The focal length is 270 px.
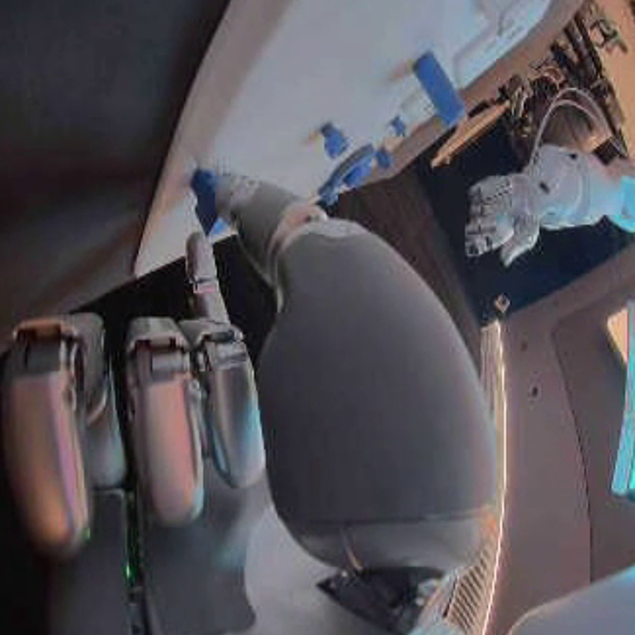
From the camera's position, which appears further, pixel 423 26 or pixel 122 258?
pixel 122 258

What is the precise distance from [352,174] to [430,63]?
16.1 cm

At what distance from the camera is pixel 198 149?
0.09 metres

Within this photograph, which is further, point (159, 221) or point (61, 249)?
point (159, 221)

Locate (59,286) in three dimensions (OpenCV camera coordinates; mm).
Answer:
(-144, -11, 100)

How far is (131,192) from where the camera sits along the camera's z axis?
0.09m

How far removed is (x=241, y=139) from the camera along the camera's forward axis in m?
0.09

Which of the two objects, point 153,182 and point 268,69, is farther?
point 153,182

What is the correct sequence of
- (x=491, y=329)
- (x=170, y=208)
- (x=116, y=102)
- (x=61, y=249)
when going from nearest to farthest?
(x=116, y=102) < (x=61, y=249) < (x=170, y=208) < (x=491, y=329)

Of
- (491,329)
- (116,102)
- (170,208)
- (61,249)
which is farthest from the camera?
(491,329)

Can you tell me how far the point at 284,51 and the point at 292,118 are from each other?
39mm

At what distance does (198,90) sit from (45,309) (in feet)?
0.47

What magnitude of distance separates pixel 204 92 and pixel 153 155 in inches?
1.36

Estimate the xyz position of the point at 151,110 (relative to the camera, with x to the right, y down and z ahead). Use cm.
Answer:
(-5.7, -5.9, 6.8)

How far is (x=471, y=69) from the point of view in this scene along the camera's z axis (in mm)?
217

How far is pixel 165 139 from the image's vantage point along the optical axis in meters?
0.09

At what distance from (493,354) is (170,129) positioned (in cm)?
270.2

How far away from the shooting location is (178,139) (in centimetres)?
8.6

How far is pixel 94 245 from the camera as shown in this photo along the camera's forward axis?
10.1 centimetres

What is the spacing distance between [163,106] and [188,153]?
2.3 centimetres

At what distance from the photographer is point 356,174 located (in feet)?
0.91

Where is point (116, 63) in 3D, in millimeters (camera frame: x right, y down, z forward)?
(-54, -57, 44)

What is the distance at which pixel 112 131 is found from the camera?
6.1cm
